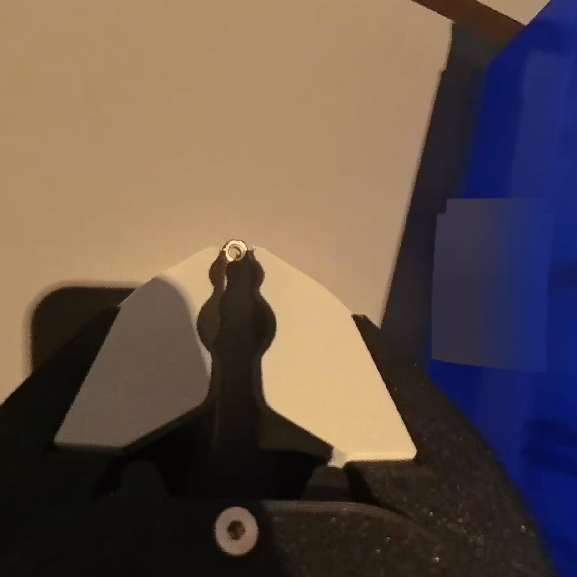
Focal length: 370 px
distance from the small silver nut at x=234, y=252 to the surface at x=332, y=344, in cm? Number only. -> 7.6
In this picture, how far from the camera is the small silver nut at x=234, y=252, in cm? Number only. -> 14.9
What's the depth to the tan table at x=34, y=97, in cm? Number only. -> 13.1
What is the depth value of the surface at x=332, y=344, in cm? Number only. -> 8.6
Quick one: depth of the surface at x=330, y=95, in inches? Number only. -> 6.8
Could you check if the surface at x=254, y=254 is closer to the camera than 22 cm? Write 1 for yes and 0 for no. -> 1
